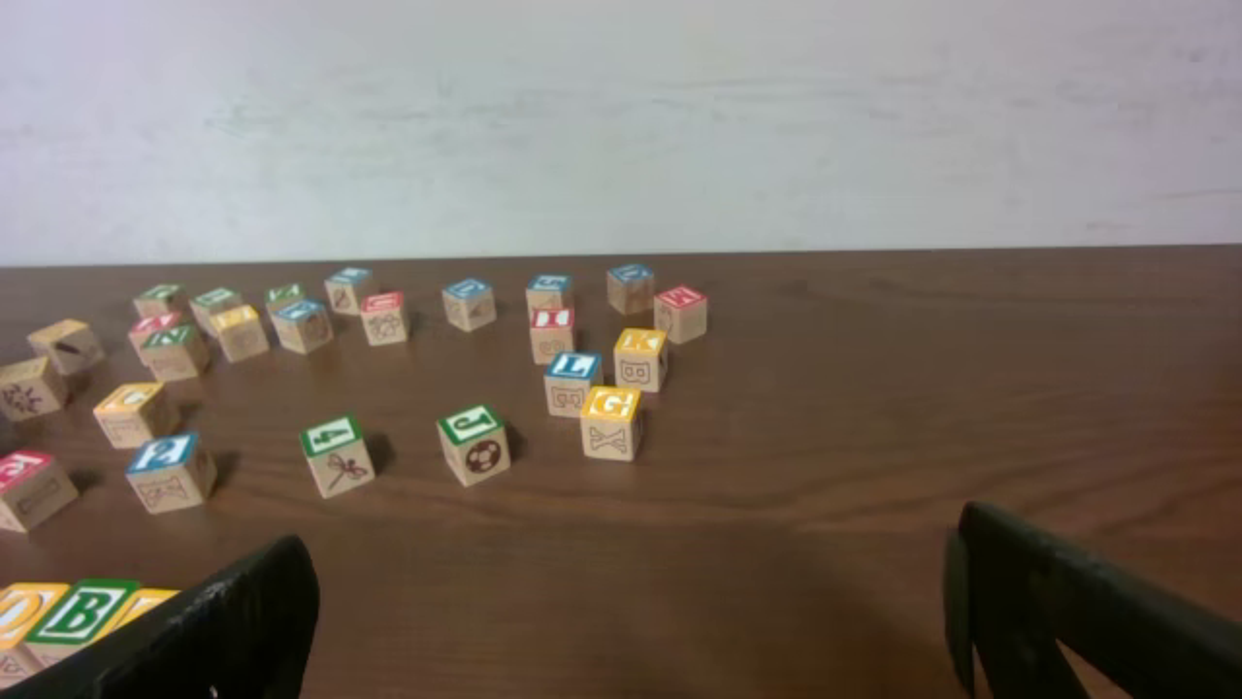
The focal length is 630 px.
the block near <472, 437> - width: 3 cm
